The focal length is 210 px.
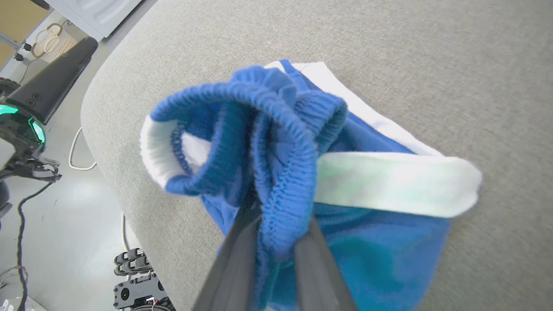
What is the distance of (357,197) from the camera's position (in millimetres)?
116

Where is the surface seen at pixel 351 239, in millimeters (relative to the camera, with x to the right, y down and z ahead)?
(42, 47, 115)

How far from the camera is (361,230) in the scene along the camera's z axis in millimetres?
117

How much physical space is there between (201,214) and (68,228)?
1095 mm

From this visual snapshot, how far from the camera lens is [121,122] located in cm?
29.0

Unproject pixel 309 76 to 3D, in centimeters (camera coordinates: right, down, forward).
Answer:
(2.8, -6.4, 17.5)

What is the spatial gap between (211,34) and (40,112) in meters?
0.197

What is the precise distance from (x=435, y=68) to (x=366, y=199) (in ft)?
0.443

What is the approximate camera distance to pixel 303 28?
0.742 ft

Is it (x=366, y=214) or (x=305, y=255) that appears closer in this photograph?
(x=305, y=255)

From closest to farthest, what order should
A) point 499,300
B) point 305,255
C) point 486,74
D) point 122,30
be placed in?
point 305,255
point 499,300
point 486,74
point 122,30

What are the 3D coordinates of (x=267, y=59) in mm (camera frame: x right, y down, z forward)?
(-7, -99, 223)

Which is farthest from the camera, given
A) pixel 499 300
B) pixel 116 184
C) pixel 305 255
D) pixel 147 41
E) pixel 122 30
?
pixel 122 30

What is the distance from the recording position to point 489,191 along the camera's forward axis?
129 mm

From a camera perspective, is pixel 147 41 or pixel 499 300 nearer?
pixel 499 300

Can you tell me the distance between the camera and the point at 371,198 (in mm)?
114

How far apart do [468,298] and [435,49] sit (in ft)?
0.604

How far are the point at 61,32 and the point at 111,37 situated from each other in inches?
12.09

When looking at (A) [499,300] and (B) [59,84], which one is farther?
(B) [59,84]

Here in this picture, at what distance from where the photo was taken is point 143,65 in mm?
313

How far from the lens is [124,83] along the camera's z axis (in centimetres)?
31.7

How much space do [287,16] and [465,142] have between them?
21.4 centimetres

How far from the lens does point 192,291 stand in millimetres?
186
